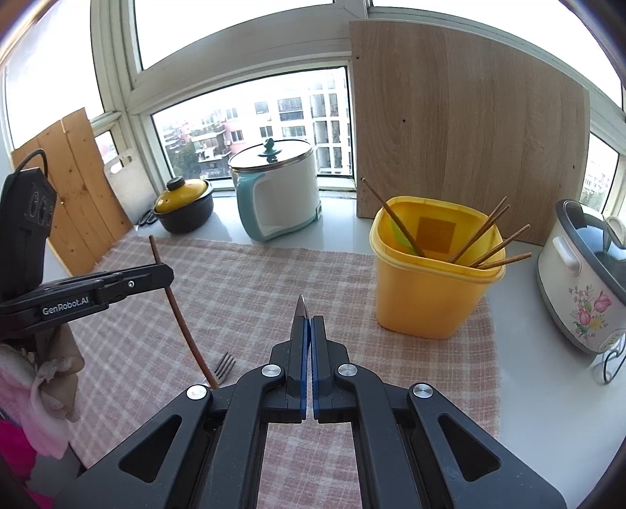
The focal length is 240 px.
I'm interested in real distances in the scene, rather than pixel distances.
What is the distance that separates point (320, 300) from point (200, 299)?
0.668 ft

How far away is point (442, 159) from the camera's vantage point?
36.9cm

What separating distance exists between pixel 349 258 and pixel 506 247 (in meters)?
0.35

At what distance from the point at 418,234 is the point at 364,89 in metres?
0.28

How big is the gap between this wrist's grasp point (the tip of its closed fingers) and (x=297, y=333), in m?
0.03

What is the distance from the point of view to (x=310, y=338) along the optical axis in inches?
4.31

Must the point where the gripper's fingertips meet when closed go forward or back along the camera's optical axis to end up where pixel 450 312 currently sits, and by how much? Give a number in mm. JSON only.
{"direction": "forward", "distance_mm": 93}

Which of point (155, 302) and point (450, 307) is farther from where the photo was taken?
point (155, 302)

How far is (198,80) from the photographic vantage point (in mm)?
423

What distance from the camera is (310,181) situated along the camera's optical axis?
440 mm

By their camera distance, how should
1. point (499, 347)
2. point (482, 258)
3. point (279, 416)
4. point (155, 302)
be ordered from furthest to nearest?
point (155, 302) → point (499, 347) → point (482, 258) → point (279, 416)

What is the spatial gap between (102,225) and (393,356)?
0.80 meters

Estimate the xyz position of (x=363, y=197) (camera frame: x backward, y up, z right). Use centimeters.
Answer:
(-46.9, 12.7, 11.1)

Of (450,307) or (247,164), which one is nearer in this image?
(450,307)

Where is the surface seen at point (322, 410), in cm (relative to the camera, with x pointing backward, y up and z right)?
(-6.6, -4.8, 0.5)

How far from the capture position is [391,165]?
0.41m

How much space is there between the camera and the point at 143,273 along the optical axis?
153 mm

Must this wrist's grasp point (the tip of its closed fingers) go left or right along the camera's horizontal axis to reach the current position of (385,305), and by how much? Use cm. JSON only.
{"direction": "right", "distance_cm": 8.8}

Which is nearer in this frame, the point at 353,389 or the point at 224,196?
the point at 353,389

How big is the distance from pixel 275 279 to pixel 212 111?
527 mm

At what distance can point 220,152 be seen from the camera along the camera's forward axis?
641mm

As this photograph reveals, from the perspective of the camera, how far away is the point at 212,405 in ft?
0.21

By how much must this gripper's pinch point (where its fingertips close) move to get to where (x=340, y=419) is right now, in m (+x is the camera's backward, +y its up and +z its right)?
(0.062, -0.017, 0.010)

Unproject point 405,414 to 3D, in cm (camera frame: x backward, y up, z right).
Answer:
(-6.2, -5.0, 3.1)

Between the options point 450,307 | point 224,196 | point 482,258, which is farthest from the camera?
point 224,196

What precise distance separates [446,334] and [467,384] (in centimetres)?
7.3

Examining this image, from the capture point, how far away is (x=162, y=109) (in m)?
0.54
